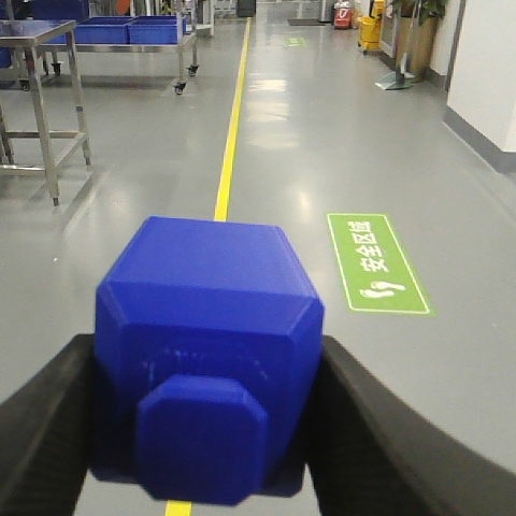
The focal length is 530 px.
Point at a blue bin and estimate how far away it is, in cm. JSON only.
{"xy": [210, 309], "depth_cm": 10.3}
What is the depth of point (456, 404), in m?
1.44
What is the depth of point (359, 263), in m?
2.08
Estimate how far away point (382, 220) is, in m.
2.40
